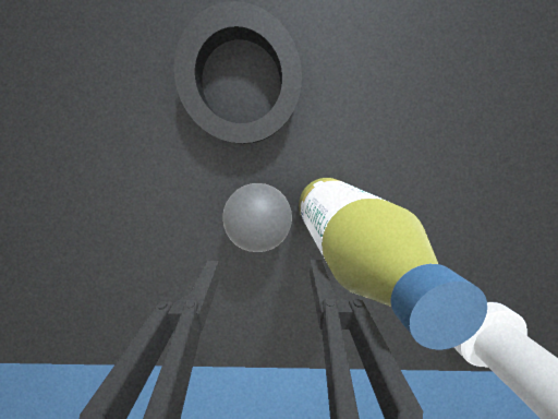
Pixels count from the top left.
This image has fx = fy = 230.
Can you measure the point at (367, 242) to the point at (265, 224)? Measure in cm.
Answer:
9.4
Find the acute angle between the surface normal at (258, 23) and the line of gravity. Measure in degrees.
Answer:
0
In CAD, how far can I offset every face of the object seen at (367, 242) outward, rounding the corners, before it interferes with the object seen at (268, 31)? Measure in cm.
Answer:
6.5
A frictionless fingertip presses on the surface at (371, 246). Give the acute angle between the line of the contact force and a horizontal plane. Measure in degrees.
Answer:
26
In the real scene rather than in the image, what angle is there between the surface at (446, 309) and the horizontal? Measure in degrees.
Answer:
0
